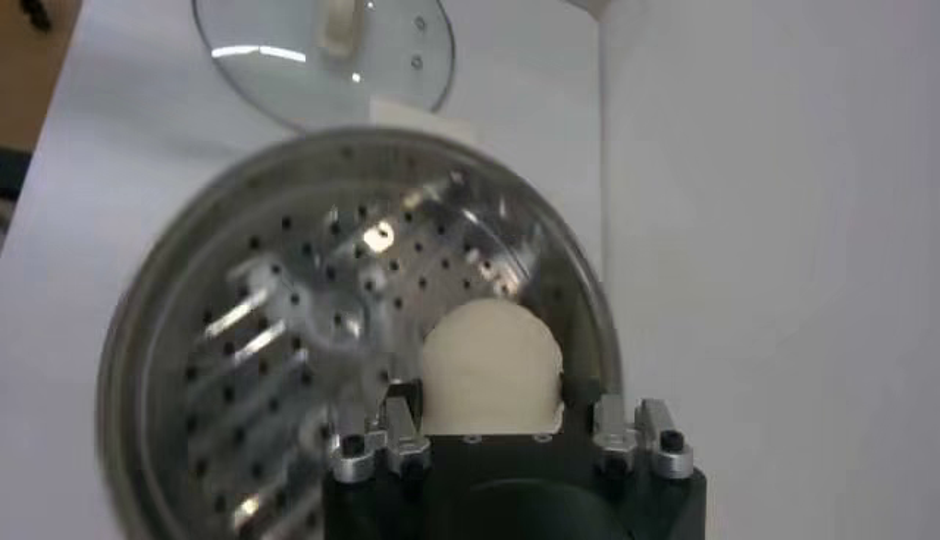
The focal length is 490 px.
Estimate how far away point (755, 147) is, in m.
0.475
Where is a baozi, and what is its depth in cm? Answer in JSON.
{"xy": [492, 364], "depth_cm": 23.0}
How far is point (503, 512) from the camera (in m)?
0.131
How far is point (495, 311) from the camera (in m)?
0.240
